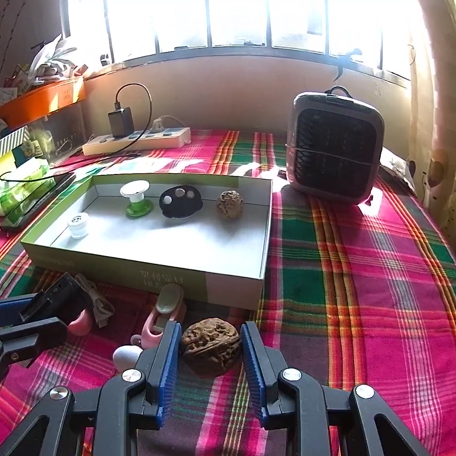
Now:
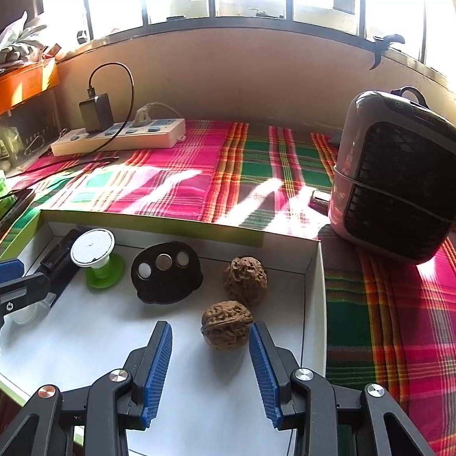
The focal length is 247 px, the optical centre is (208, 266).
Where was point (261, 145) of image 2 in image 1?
[247, 145]
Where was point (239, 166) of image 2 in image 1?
[230, 157]
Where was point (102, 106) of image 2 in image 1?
[126, 117]
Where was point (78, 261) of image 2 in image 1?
[125, 194]
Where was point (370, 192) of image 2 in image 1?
[307, 153]
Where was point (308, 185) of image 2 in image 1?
[278, 165]
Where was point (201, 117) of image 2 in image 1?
[203, 127]
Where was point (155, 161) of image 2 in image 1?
[169, 155]
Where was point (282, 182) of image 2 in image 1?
[259, 165]
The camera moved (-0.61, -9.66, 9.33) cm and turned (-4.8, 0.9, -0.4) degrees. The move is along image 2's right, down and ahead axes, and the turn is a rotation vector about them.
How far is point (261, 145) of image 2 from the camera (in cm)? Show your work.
In image 1: (247, 145)
Lens distortion: too large to triangulate
Depth by eye ≈ 32.5 cm
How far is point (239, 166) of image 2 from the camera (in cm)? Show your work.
In image 1: (230, 157)
Lens distortion: too large to triangulate
Depth by eye ≈ 28.3 cm
